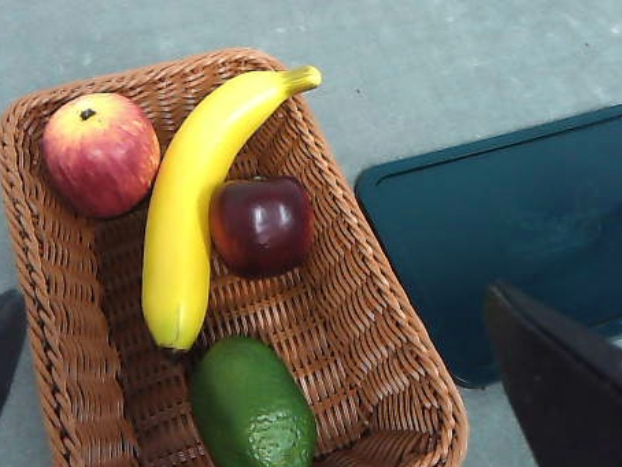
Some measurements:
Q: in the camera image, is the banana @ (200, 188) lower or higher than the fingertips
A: The banana @ (200, 188) is higher in the camera image.
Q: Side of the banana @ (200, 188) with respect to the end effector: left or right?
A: My answer: left.
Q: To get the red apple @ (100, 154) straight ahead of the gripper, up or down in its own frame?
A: For pointing at the red apple @ (100, 154), the required vertical shift in the tool frame is down.
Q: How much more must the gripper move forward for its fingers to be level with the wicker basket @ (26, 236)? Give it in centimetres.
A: 20.9 cm.
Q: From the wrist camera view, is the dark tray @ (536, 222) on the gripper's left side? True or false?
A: False.
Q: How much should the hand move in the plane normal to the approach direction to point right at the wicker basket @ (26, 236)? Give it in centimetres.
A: To line the gripper up with the wicker basket @ (26, 236) in its own frame, it should move 13.2 cm to the left and 9.6 cm down.
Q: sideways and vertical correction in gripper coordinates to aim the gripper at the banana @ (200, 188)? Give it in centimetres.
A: In the gripper's frame, pointing the fingers straight at the banana @ (200, 188) calls for a shift of 3.7 cm to the left and 8.4 cm down.
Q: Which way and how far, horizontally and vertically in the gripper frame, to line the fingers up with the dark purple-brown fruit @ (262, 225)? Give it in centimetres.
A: The gripper should go 0.1 cm to the right and 9.4 cm down.
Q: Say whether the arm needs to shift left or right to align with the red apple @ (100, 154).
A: That's left.
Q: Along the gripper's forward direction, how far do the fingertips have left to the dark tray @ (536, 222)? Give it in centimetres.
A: About 30.0 cm along the axis.
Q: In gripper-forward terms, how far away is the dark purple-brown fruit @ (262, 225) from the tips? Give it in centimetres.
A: 21.7 cm ahead.
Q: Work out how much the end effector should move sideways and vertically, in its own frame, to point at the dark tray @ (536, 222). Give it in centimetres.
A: In the gripper's own frame, pointing the fingers straight at the dark tray @ (536, 222) calls for a shift of 20.0 cm to the right and 13.3 cm down.
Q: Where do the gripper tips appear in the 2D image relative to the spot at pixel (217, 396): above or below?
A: In the 2D image, the gripper tips are above the spot at pixel (217, 396).
